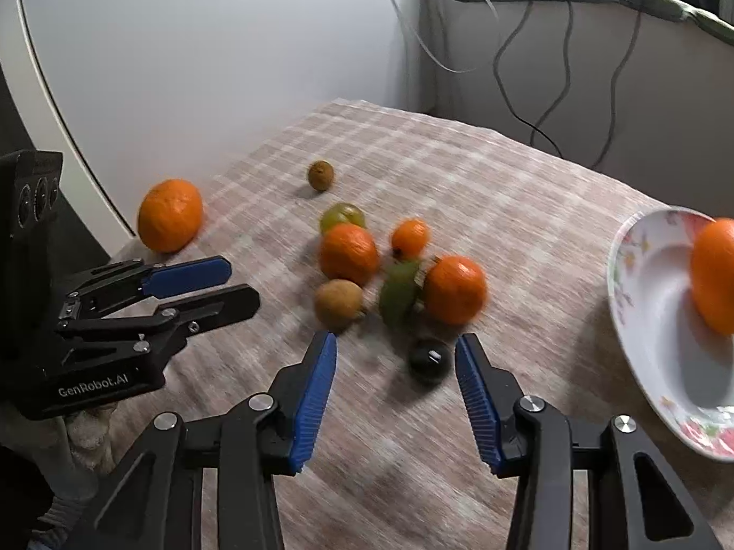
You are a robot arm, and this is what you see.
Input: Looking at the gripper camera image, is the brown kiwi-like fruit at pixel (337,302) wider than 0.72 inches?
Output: Yes
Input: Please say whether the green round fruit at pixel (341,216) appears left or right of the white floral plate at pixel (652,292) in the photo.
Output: Left
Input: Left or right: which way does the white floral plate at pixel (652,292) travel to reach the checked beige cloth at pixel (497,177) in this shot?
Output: Left
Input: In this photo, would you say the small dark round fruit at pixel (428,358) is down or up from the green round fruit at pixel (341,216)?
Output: Down
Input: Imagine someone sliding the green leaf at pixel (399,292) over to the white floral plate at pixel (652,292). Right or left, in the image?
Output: Right
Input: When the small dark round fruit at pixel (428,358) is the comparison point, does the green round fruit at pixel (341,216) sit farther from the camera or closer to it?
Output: Farther
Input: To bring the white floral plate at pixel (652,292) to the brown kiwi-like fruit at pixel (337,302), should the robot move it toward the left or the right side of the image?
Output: Left
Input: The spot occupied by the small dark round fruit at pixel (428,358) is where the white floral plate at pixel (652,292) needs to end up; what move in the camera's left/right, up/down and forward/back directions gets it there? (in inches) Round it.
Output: Left by 6 inches, down by 1 inch and back by 0 inches
